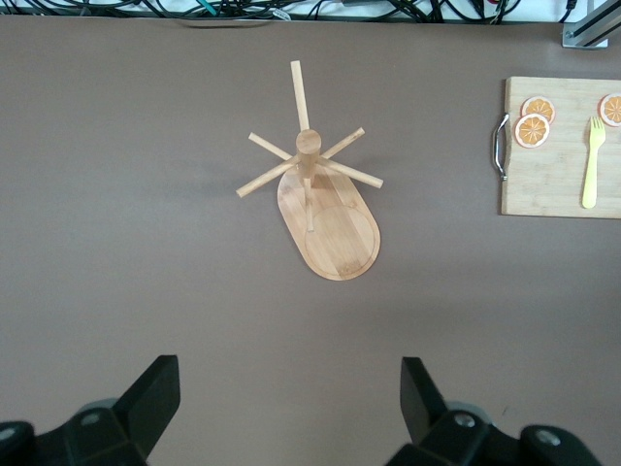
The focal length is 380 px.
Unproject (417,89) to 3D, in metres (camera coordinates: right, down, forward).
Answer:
(0.182, -0.258, 0.655)

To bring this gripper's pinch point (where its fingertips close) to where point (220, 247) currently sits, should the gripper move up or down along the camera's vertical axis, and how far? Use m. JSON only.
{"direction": "up", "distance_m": 0.045}

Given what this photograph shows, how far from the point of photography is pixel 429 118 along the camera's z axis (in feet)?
2.154

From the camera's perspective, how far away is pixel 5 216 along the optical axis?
0.634 meters

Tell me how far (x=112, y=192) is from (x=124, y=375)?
1.037 feet

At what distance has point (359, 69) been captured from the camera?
2.137 ft

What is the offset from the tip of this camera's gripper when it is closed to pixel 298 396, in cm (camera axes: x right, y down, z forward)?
(-1.6, 21.7, 49.4)

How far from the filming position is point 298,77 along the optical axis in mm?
378

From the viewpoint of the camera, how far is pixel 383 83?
2.142 ft

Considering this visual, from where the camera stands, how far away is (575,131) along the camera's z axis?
0.648 metres

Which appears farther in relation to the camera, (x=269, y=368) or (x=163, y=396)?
(x=269, y=368)

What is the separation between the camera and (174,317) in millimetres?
648

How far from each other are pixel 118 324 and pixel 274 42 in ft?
1.826

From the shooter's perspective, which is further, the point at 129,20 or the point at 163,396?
the point at 129,20

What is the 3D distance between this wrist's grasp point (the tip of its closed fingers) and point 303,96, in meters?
0.304

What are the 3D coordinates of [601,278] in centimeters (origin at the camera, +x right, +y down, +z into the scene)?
(51.8, 7.4, 67.1)

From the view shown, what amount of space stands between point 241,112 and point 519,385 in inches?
27.20

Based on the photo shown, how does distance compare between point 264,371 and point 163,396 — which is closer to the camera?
point 163,396

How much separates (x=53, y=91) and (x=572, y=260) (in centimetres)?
95.3

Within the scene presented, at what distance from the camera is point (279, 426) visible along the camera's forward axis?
2.159 feet

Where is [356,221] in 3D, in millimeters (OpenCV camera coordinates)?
(74, -26, 645)

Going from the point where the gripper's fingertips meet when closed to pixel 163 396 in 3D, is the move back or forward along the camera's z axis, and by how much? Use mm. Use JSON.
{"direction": "back", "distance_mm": 27}

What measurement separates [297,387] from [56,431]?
59.0 centimetres

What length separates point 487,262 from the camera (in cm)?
66.4

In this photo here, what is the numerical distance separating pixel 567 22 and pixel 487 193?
330mm
